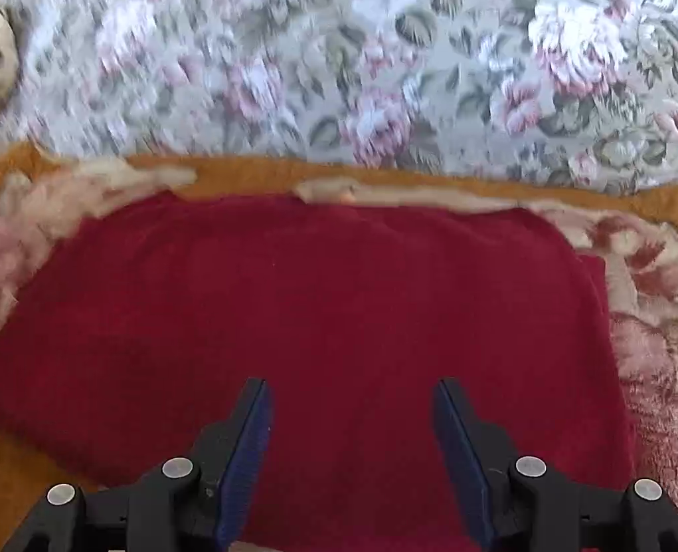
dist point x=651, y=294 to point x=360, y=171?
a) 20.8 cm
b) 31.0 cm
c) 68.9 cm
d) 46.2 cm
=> b) 31.0 cm
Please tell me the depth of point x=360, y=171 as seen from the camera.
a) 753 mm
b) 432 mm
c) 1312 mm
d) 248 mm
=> b) 432 mm
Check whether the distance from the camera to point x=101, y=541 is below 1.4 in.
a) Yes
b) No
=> b) No
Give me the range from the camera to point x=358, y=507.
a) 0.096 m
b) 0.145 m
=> b) 0.145 m
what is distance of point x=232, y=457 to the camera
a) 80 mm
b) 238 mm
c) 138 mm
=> a) 80 mm
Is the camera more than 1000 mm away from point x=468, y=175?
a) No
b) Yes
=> a) No
